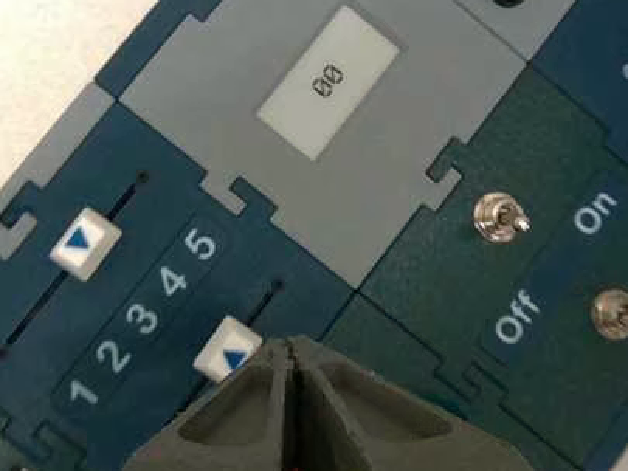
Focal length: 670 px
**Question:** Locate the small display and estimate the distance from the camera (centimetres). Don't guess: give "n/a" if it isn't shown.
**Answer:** column 326, row 82, 22.6 centimeters

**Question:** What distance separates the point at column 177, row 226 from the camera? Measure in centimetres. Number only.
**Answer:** 21.3

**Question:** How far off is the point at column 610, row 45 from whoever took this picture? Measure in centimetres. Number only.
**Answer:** 24.6

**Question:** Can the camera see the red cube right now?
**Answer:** Nope.

